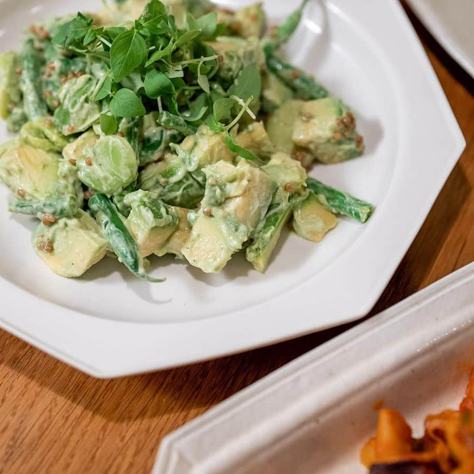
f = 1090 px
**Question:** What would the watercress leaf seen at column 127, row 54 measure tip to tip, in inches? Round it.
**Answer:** 1

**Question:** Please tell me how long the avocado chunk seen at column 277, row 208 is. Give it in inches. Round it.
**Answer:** 2

